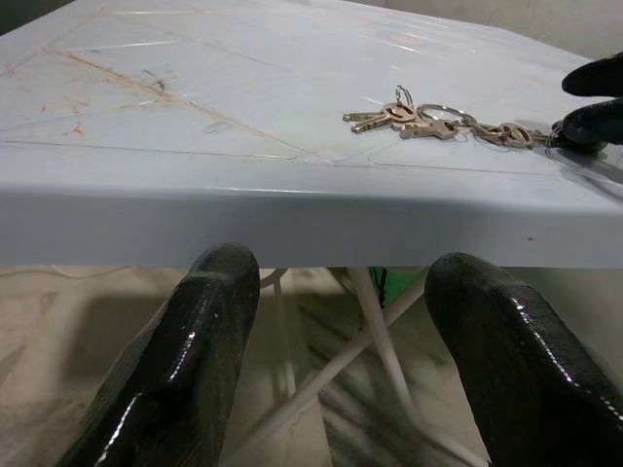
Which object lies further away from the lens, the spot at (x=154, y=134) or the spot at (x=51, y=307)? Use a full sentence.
In terms of distance to the camera, between the spot at (x=154, y=134) and the spot at (x=51, y=307) the larger belongs to the spot at (x=51, y=307).
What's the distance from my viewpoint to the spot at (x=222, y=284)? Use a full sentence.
The spot at (x=222, y=284) sits 7.3 centimeters from the camera.
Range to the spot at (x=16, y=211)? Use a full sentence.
The distance from the camera to the spot at (x=16, y=211) comes out to 15.1 centimeters.
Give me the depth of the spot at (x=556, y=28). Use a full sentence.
The z-distance from the camera to the spot at (x=556, y=28) is 91.8 centimeters.
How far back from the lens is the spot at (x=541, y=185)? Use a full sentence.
In this image, the depth of the spot at (x=541, y=185) is roughly 21.2 centimeters.
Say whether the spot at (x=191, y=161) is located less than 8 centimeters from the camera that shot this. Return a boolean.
False
